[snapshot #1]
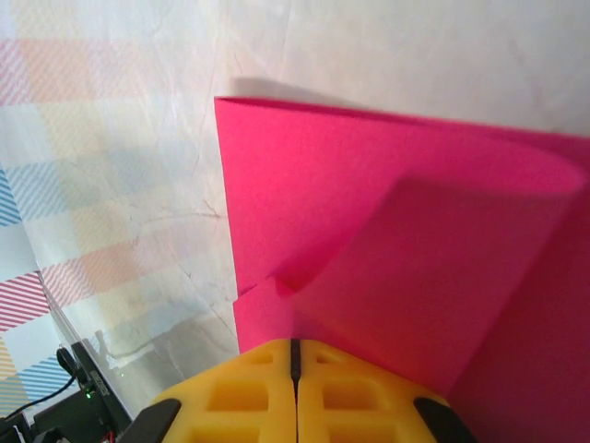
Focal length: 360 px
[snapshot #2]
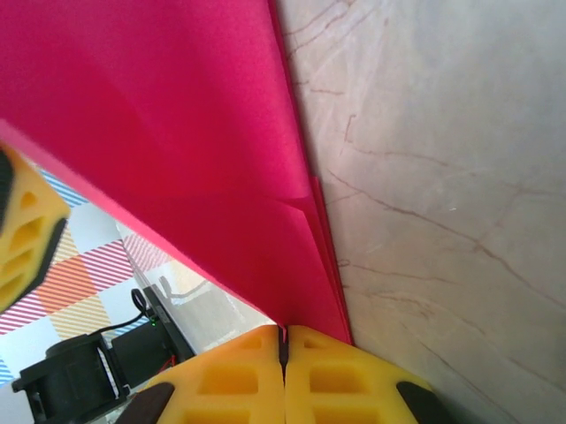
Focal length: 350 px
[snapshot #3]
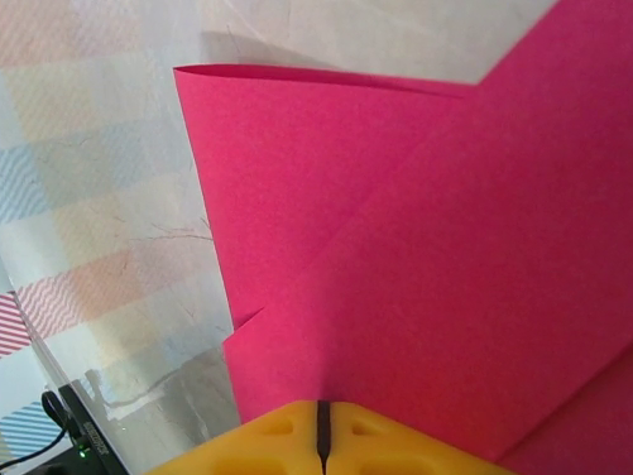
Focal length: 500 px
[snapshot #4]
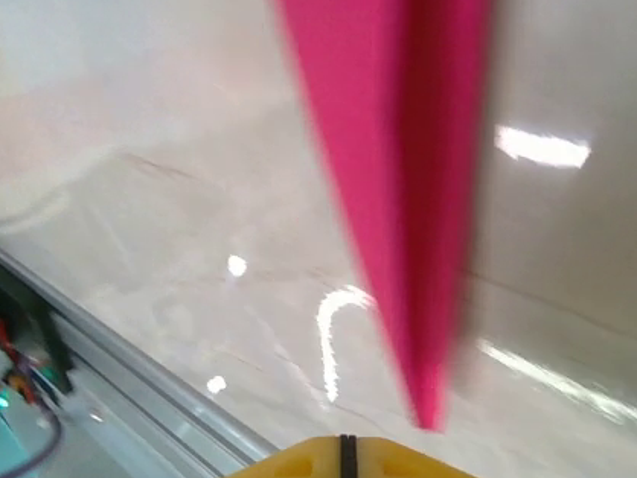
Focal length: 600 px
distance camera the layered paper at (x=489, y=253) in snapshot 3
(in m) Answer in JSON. {"answer_m": 0.054}
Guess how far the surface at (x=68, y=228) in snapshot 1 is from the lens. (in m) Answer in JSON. {"answer_m": 0.279}
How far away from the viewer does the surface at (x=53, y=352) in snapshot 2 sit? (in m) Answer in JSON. {"answer_m": 0.365}
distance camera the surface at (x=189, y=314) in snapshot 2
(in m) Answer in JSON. {"answer_m": 0.285}
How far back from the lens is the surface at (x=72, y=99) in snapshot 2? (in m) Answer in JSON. {"answer_m": 0.065}
